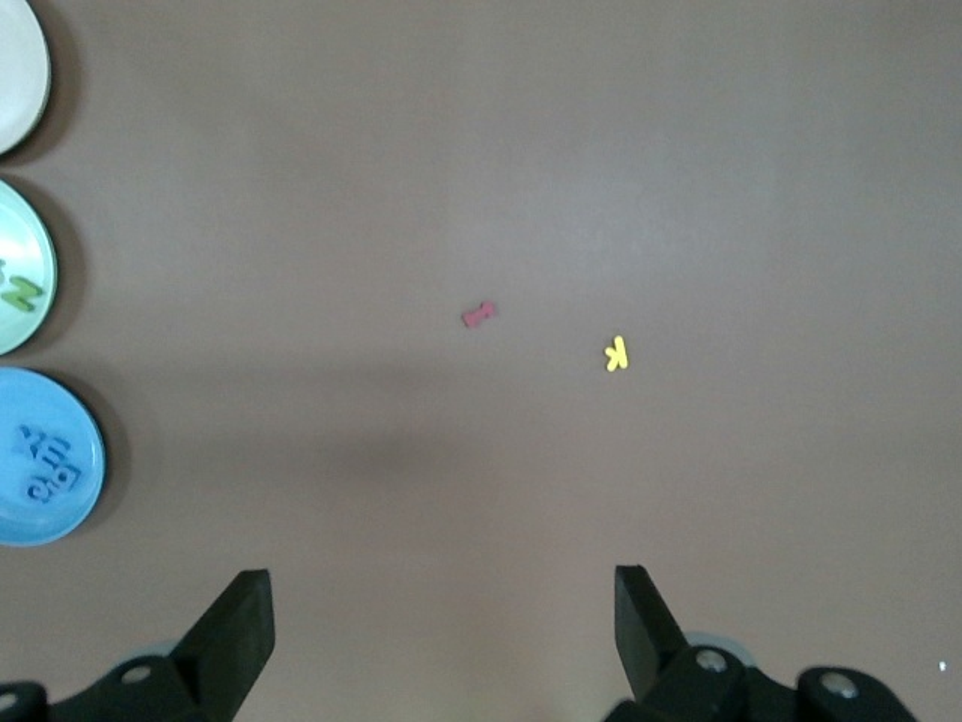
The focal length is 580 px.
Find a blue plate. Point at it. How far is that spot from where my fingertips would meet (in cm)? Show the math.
Where the fingertips would meet: pixel (445, 575), depth ≈ 16.4 cm
Blue plate: pixel (51, 442), depth ≈ 63.6 cm
Ahead = object depth - fingertip depth = 63.6 - 16.4 = 47.2 cm
Right of the fingertips ≈ -46.6 cm
Down from the fingertips ≈ 2.8 cm
Total distance = √(ahead² + right² + down²) = √(47.2² + (-46.6)² + 2.8²) = 66.4 cm
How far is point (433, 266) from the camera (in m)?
0.61
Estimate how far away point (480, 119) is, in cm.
58.8
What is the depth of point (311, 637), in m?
0.67
